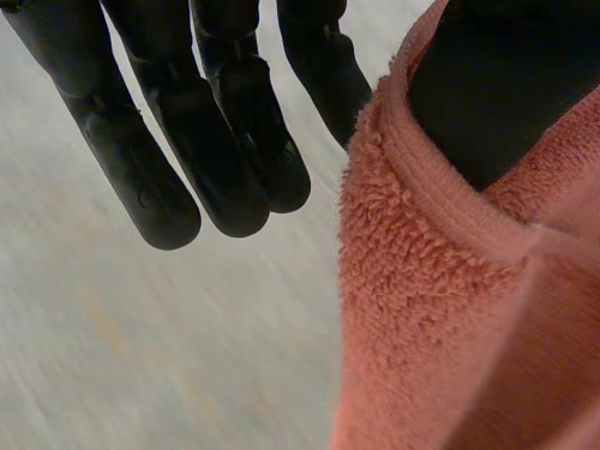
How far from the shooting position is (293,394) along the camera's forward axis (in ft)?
1.770

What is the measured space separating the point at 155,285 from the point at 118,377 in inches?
4.66

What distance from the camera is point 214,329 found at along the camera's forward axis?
22.41 inches

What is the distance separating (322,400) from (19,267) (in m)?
0.425

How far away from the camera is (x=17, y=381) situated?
550mm

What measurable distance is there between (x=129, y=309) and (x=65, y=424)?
148mm

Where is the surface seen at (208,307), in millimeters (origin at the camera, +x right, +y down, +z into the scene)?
(-114, 103, 580)

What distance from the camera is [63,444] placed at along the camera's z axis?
52.3 cm

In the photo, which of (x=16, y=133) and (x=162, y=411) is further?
(x=16, y=133)

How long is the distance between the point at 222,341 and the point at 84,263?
0.695ft

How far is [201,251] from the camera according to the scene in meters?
0.608

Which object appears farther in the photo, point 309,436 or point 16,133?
point 16,133

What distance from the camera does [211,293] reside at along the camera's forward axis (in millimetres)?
586

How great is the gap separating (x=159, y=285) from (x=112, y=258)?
7.5 centimetres

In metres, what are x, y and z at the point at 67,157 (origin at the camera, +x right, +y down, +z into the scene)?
(-0.331, -0.096, 0.666)

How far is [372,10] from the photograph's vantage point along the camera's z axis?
756mm

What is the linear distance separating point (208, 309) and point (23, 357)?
23.2 centimetres

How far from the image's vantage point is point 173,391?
1.780 feet

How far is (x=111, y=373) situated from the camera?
55.2cm

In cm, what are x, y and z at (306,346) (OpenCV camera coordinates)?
(0.8, 14.5, 56.0)
